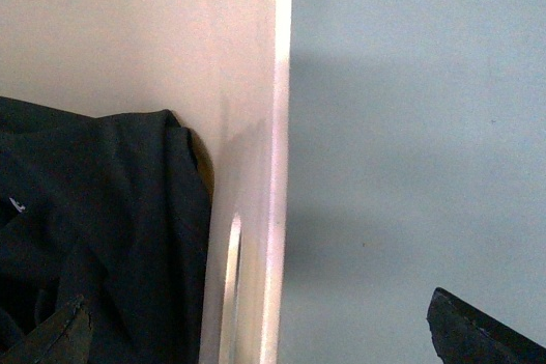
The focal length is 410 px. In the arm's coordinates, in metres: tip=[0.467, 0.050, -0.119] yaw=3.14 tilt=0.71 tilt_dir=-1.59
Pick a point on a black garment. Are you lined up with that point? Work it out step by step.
Black garment: pixel (75, 204)
Going straight down, the gripper lands at: (247, 303)
Offset right in the picture ≈ -0.079 m
Offset up in the picture ≈ 0.045 m
Picture right, in the arm's axes = (cos(yaw), sin(yaw)) = (cos(3.14), sin(3.14)) = (-1.000, 0.002)
Picture up, in the arm's axes = (-sin(yaw), cos(yaw)) = (-0.002, -1.000)
Move = offset right · picture right + offset up · picture up = -0.079 · (-1.000, 0.002) + 0.045 · (-0.002, -1.000) = (0.079, -0.045) m
Goal = tip + move = (0.467, 0.050) + (0.079, -0.045) = (0.546, 0.005) m
Distance to move = √(0.079² + (-0.045)²) = 0.091 m
Lined up (within 0.02 m)? 0.091 ≥ 0.02, so no
